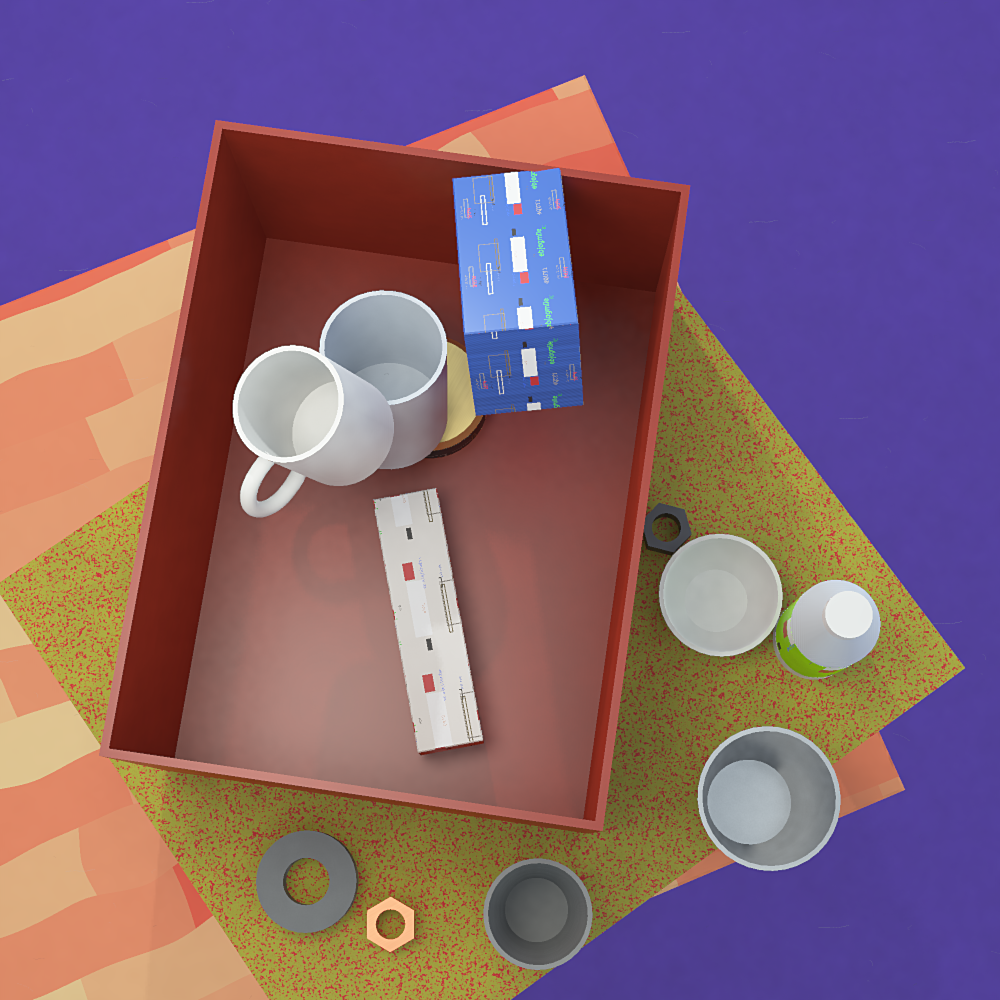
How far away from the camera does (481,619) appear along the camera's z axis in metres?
1.352

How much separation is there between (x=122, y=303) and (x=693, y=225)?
1.092m

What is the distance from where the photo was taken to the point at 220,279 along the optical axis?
4.114ft

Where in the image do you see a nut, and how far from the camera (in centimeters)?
(673, 515), 135.1 centimeters

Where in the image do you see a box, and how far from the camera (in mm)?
(517, 292), 1132 mm

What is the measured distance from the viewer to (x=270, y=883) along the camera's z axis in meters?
1.304

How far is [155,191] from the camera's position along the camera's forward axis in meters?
2.355

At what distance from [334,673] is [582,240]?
35.0cm

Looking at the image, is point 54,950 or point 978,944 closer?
point 54,950

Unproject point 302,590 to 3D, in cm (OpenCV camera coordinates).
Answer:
(-14.1, 6.5, 135.6)

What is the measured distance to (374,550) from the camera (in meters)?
1.361

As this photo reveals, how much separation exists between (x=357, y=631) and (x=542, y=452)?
185 millimetres

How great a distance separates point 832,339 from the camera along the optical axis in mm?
2315

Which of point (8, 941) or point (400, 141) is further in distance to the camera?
point (400, 141)

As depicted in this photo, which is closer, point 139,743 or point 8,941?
point 139,743

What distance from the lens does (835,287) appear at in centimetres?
232.7

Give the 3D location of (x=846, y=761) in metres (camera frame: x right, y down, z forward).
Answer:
(0.244, 0.184, 1.335)

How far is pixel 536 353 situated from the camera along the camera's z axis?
1138 millimetres

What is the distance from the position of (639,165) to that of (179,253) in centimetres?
106.1
